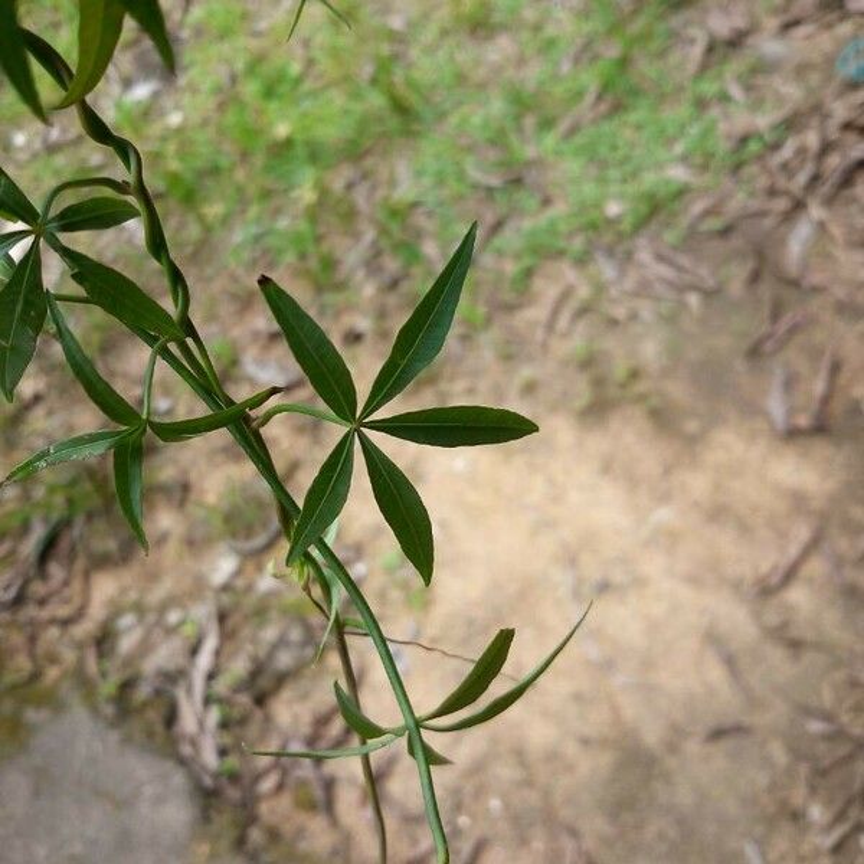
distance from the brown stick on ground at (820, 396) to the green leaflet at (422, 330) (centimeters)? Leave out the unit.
75.8
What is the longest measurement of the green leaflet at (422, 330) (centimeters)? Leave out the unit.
5.9
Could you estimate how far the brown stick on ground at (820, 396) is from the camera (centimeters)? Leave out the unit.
112.4
